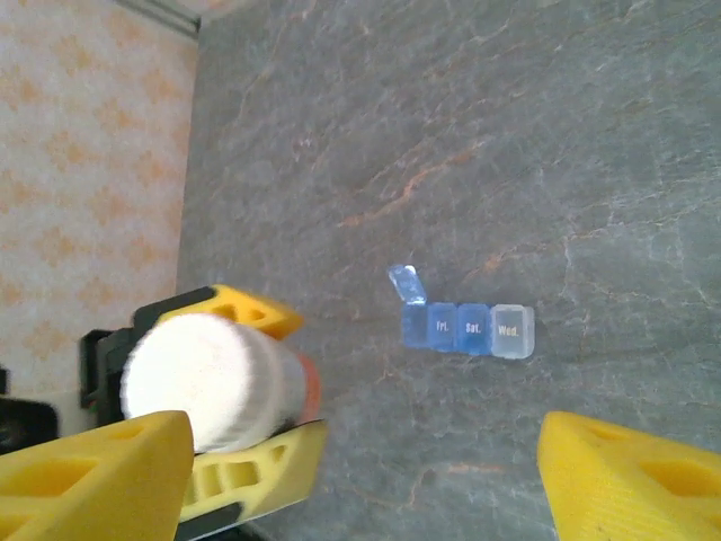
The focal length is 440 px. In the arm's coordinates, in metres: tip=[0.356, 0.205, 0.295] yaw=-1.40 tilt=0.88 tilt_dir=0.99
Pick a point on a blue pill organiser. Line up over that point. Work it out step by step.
Blue pill organiser: pixel (471, 327)
Where the gripper would land: (632, 348)
Offset right in the picture ≈ -0.108 m
Offset up in the picture ≈ 0.013 m
Picture right, in the arm's axes = (cos(yaw), sin(yaw)) = (cos(-1.40), sin(-1.40)) = (0.170, -0.985)
Picture up, in the arm's axes = (-sin(yaw), cos(yaw)) = (0.985, 0.170)
Move = offset right × picture right + offset up × picture up = -0.108 × (0.170, -0.985) + 0.013 × (0.985, 0.170) = (-0.006, 0.109) m
New position = tip + move = (0.356, 0.205) + (-0.006, 0.109) = (0.350, 0.314) m
Distance to move = √((-0.006)² + 0.109²) = 0.109 m
Lined up to begin with (within 0.02 m)? 0.109 ≥ 0.02, so no
